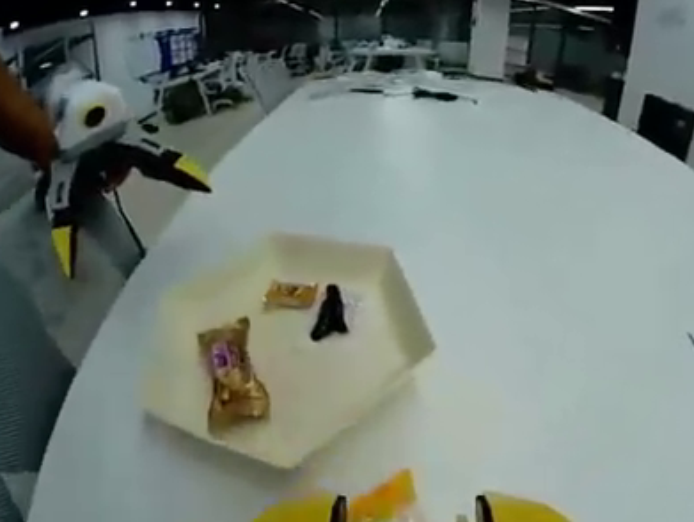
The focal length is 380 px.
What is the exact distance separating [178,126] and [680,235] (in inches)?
242.40

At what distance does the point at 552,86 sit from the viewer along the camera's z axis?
186.45 inches

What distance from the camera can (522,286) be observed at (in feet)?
1.02

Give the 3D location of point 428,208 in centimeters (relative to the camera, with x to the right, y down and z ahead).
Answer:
(9.6, -6.4, 44.1)

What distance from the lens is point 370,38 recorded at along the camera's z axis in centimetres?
529.3

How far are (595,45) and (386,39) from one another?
3.13m

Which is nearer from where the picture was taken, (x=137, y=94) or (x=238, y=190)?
(x=238, y=190)

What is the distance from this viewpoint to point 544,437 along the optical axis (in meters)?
0.19

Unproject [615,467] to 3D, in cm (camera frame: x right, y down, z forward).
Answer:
(16.2, 12.2, 16.0)

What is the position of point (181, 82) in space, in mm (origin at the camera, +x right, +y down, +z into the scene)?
(-2593, -2804, 4911)

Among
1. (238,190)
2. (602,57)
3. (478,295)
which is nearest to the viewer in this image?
(478,295)

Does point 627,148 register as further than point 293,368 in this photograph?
Yes

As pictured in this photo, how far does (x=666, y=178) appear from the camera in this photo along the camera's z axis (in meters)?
0.60

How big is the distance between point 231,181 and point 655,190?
756mm

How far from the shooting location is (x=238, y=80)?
5.31 m

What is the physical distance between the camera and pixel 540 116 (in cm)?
96.3

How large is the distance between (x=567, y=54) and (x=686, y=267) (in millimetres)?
5777

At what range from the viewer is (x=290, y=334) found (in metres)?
0.28

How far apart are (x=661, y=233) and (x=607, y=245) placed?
0.14m

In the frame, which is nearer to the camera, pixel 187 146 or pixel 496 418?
pixel 496 418

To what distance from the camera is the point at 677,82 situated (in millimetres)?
1643

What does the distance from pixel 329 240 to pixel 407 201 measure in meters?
0.17

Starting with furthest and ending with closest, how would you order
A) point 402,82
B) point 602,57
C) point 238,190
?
1. point 602,57
2. point 402,82
3. point 238,190
